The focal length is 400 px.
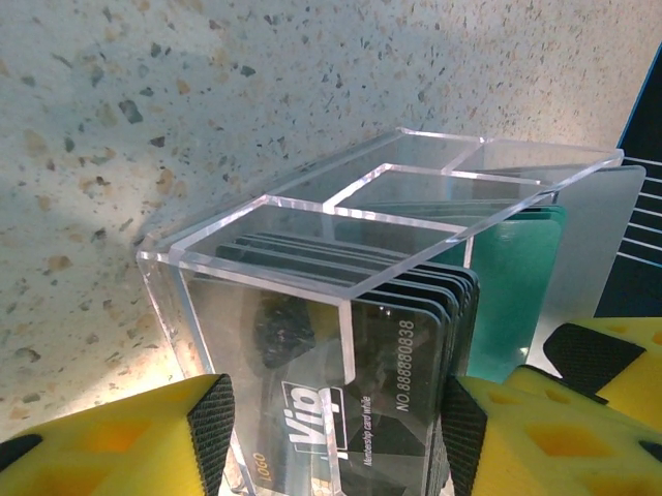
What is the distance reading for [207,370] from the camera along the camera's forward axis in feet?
0.325

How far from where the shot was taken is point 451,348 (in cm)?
8.0

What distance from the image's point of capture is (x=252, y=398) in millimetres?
98

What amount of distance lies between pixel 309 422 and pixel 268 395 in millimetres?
12

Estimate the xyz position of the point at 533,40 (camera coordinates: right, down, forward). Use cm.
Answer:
(9.8, -10.0, 19.3)

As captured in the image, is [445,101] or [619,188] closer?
[619,188]

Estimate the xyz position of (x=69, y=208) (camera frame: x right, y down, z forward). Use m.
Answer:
(-0.049, -0.007, 0.075)

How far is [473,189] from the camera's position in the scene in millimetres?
104

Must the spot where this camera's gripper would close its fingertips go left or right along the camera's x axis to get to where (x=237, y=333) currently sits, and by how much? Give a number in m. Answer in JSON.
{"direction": "left", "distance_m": 0.022}

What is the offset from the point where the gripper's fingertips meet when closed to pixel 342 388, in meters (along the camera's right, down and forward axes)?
(0.001, -0.004, -0.007)

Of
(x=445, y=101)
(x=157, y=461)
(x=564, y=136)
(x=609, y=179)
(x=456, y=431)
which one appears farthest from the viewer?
(x=564, y=136)

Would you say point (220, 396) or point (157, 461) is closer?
point (157, 461)

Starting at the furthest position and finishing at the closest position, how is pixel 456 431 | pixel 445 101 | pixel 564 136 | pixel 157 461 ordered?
pixel 564 136
pixel 445 101
pixel 456 431
pixel 157 461

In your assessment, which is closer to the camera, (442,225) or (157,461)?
(157,461)

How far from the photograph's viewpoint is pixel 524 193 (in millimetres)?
101

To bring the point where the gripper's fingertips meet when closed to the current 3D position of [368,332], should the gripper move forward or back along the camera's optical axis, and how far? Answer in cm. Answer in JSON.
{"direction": "back", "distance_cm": 1.7}

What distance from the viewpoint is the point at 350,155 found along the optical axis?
0.125m

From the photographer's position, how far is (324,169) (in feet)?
0.386

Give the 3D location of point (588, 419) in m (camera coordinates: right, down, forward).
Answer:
(0.044, 0.029, 0.067)

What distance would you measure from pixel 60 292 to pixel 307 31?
3.22 inches

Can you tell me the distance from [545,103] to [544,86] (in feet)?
0.045

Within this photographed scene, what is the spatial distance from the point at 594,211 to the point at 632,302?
467 millimetres

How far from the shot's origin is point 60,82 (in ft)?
0.222

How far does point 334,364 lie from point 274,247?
0.092 ft

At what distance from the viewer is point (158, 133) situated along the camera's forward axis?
0.271 feet

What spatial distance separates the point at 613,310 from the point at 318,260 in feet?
1.772

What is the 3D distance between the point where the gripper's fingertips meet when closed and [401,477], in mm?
27
